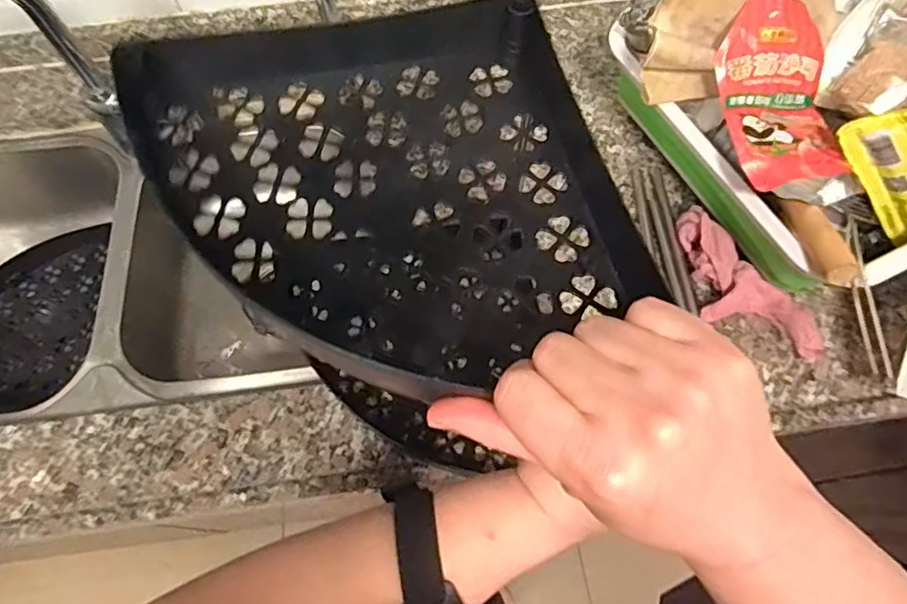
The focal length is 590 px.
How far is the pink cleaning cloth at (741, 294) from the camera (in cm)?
58.3
